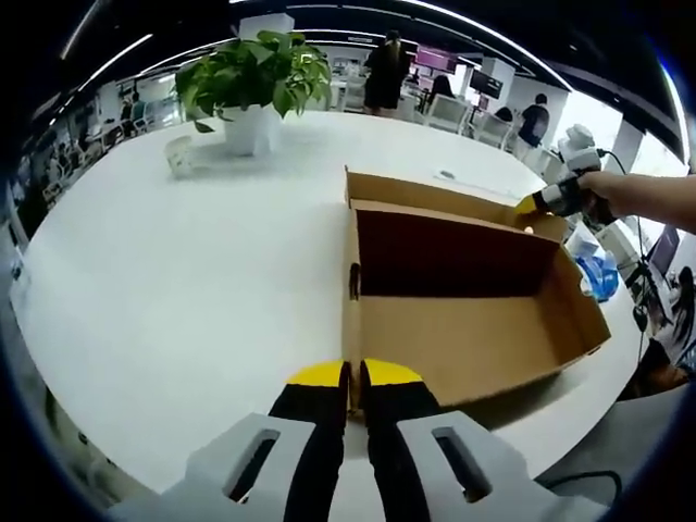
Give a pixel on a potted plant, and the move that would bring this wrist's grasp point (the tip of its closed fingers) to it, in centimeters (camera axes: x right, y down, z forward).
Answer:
[252, 78], offset (-18.7, -37.8, 16.5)

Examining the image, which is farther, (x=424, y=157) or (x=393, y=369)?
(x=424, y=157)

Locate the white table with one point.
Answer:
[196,283]

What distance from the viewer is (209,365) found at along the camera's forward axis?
0.531 ft

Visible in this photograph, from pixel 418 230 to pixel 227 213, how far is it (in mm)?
278

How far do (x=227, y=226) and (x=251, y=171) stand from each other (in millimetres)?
179

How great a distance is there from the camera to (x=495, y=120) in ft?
7.441

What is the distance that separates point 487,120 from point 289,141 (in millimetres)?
3050

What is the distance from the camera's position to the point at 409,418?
6.2cm

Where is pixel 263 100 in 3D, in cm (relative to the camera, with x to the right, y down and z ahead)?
(-18.4, -31.2, 34.7)

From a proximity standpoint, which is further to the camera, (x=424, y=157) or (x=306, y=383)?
(x=424, y=157)

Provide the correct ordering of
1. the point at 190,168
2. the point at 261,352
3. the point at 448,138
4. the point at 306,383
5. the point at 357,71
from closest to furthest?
the point at 306,383, the point at 261,352, the point at 190,168, the point at 448,138, the point at 357,71

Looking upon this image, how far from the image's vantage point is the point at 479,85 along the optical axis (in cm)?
245.0

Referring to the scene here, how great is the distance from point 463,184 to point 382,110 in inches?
98.58

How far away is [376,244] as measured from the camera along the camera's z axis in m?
0.201

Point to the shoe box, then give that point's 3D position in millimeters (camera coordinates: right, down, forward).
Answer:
(467, 337), at (108, 78, 199)

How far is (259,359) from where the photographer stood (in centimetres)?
17.8

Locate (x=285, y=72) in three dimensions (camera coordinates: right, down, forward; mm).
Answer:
(-144, -376, 333)

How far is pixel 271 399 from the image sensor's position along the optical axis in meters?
0.156

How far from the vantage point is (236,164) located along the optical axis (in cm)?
42.5
